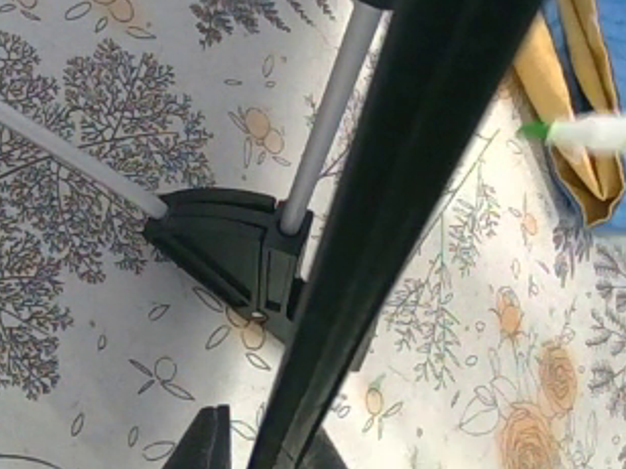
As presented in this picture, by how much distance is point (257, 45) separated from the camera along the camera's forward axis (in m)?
0.28

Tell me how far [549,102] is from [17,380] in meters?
0.27

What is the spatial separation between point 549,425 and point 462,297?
68mm

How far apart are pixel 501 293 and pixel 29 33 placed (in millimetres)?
202

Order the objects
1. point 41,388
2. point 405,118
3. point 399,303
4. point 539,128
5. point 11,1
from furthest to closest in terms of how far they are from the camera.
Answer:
point 539,128
point 399,303
point 11,1
point 41,388
point 405,118

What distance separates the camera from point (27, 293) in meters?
0.20

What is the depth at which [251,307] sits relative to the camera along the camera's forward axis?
0.24 meters

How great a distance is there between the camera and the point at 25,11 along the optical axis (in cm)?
22.3

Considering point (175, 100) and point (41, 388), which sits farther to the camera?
point (175, 100)

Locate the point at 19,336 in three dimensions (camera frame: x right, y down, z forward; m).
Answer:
(-0.068, 0.023, 0.197)

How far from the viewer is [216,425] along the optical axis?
0.13 m

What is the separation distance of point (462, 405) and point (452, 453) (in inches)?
0.77

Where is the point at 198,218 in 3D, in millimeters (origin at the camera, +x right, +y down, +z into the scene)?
(-31, -4, 237)

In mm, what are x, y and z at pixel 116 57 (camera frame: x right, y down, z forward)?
(-53, -47, 240)

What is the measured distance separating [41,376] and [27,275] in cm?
2.4

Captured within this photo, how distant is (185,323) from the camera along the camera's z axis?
231mm

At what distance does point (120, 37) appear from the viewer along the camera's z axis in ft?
0.80

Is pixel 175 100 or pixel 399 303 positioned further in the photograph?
pixel 399 303

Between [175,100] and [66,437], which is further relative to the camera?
[175,100]

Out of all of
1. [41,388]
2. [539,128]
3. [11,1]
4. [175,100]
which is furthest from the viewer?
[539,128]

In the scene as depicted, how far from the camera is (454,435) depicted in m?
0.30

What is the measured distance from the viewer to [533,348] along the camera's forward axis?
0.35m
